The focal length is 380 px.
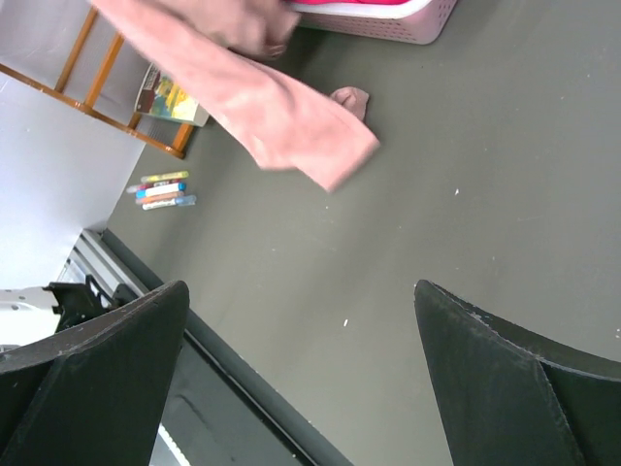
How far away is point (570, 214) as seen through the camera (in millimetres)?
338

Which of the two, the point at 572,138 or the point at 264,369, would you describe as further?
the point at 264,369

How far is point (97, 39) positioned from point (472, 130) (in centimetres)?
62.4

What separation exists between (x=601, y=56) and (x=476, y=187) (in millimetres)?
161

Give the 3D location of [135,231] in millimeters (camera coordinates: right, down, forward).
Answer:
(-318, -9, 687)

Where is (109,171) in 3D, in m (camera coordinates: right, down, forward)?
(-0.413, -0.133, 0.775)

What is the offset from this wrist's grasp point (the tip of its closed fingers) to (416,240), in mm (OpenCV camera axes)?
(118, -16, 259)

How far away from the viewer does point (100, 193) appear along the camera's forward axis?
0.782m

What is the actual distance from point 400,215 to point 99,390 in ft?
1.228

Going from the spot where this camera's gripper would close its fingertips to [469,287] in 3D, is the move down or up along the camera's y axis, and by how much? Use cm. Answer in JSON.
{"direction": "down", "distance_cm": 3.0}

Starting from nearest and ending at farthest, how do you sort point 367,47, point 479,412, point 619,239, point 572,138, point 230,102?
point 479,412, point 619,239, point 572,138, point 230,102, point 367,47

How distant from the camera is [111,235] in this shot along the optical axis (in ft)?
2.410

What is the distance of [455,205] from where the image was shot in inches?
15.52

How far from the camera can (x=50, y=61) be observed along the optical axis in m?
0.612

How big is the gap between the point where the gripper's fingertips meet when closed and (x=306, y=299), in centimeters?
32.0

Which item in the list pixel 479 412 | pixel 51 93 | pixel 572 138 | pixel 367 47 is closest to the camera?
pixel 479 412

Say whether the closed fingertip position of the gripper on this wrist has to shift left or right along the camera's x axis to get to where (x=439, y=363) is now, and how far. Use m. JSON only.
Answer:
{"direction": "right", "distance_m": 0.046}

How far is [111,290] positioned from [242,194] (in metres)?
0.329

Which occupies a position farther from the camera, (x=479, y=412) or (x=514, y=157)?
(x=514, y=157)

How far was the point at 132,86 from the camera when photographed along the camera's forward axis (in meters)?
0.716

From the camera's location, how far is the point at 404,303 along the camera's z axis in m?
0.400

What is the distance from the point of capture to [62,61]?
0.624m

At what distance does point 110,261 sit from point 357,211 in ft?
1.654

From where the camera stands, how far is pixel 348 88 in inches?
18.75

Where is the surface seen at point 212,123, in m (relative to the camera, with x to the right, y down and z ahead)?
(-0.164, -0.189, 0.638)

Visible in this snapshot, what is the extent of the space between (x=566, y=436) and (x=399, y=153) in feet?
1.326

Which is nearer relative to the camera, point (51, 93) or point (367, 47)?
point (367, 47)
